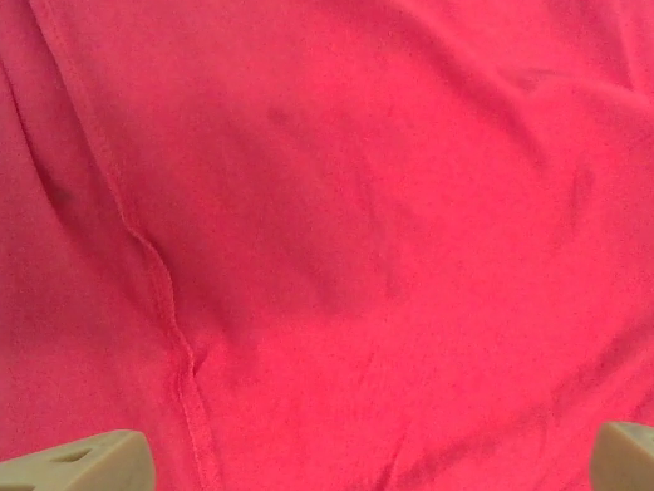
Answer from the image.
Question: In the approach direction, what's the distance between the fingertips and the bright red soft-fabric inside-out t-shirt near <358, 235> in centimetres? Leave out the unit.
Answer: 14.3

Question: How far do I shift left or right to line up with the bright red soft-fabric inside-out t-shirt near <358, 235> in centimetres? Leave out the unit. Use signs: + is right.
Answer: -0.4

